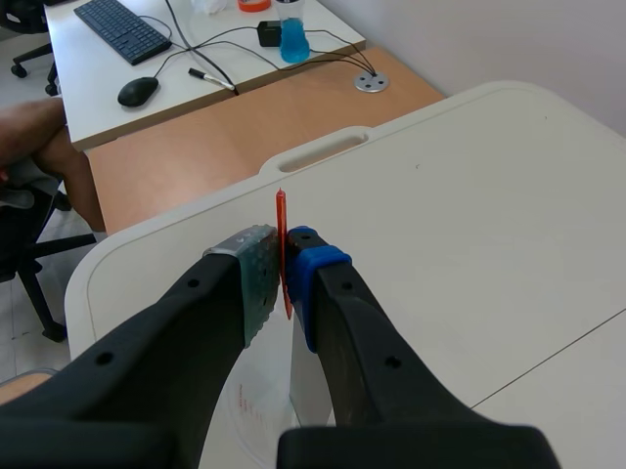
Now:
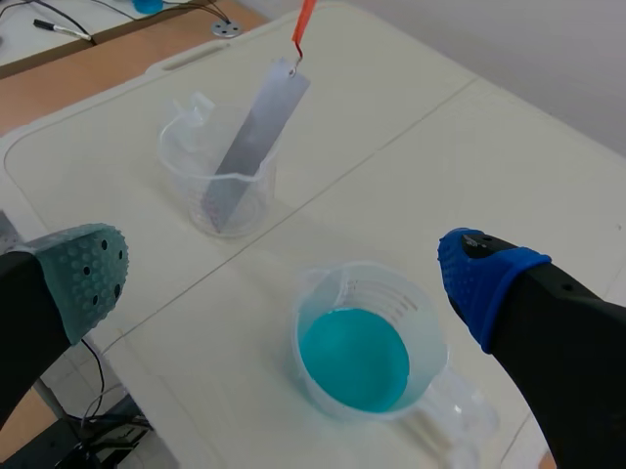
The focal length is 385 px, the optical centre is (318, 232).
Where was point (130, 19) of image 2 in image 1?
[275, 68]
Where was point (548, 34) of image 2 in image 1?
out of view
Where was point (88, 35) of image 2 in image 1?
[232, 85]
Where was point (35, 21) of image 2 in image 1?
[190, 70]
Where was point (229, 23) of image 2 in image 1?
[375, 76]
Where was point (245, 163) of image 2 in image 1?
hidden
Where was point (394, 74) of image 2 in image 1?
[598, 206]
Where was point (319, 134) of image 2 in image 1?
[469, 301]
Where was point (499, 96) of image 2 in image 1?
out of view
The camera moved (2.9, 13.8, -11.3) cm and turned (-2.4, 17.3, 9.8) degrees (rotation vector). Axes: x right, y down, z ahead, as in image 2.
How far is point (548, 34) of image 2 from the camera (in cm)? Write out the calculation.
Match in image 1: out of view, so can't triangulate
Depth ≈ 55.0 cm
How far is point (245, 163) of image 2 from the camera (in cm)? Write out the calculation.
Match in image 1: hidden, so can't triangulate
Depth ≈ 31.8 cm
